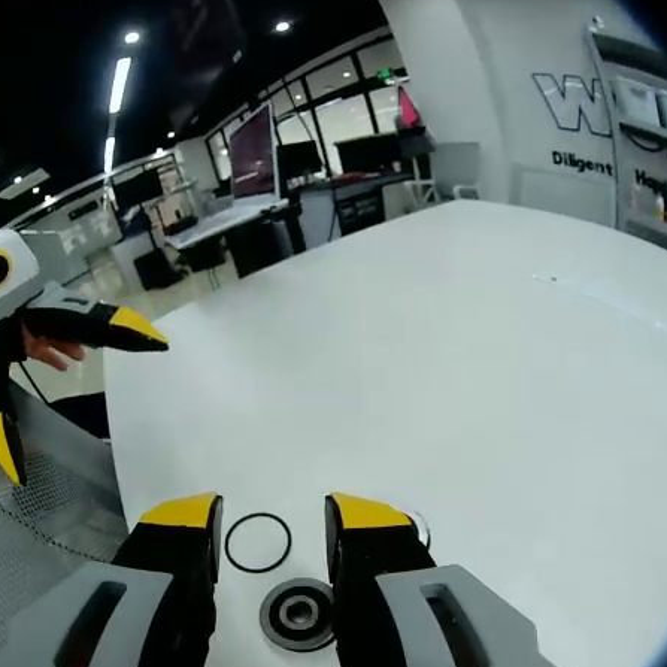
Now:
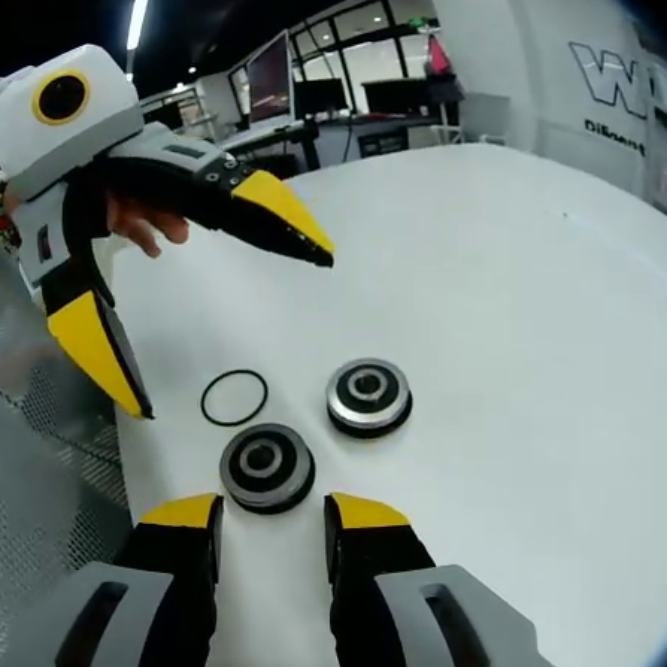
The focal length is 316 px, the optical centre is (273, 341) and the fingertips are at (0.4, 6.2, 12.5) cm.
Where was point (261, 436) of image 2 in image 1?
[298, 592]
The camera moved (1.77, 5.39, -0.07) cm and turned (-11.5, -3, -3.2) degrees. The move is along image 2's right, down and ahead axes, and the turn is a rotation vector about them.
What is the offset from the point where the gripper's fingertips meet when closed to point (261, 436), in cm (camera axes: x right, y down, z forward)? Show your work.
Match in image 1: (298, 592)
Lens distortion: too large to triangulate
Estimated depth ≈ 14.3 cm
Right of the camera ≈ -0.6 cm
Down from the camera ≈ 4.5 cm
From the fingertips = (right, down, depth) − fingertips = (-0.6, 4.5, 14.3) − (0.4, 6.2, 12.5) = (-1.0, -1.7, 1.8) cm
Would closing now pinch that exact spot? no
